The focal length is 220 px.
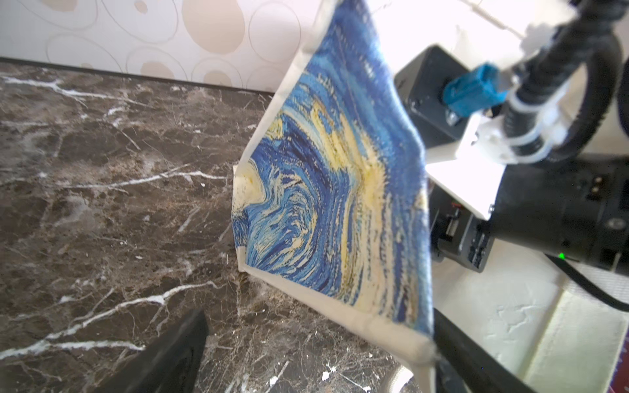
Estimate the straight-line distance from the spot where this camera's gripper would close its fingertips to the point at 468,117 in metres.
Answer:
0.108

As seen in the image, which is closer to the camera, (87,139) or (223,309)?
(223,309)

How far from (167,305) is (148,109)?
309 millimetres

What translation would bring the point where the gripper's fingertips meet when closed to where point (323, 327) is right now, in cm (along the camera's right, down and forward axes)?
(1.5, 11.5, 20.0)

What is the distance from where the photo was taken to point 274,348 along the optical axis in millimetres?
268

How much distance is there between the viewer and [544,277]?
0.510ft

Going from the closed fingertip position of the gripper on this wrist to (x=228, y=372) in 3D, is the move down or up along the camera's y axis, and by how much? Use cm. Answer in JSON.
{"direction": "down", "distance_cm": 13.4}

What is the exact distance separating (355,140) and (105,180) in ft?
1.198

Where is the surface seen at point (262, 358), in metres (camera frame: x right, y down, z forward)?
(-0.058, 0.180, 0.260)

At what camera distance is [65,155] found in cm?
30.6

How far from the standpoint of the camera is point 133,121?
1.185ft

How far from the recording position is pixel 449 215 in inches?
5.73

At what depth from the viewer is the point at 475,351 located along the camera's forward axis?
0.069 meters

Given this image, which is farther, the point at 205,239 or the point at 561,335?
the point at 205,239

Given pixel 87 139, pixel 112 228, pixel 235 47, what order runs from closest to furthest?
pixel 112 228, pixel 87 139, pixel 235 47

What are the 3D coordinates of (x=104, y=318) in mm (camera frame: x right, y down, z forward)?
(-224, 124, 237)

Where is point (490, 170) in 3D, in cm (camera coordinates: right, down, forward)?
(10.3, -1.4, 12.6)

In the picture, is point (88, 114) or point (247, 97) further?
point (247, 97)

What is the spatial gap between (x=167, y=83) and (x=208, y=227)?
0.298 m

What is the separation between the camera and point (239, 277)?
0.295 meters

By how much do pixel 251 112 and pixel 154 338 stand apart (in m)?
0.373

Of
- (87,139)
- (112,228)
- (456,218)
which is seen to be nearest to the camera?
(456,218)

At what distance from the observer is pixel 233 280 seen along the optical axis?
29.1 centimetres

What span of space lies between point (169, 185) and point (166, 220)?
0.054m

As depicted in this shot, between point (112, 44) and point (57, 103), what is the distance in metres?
0.137

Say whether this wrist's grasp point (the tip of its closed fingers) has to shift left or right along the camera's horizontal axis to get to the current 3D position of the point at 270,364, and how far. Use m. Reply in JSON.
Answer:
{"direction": "left", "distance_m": 0.049}

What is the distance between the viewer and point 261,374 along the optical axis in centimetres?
25.3
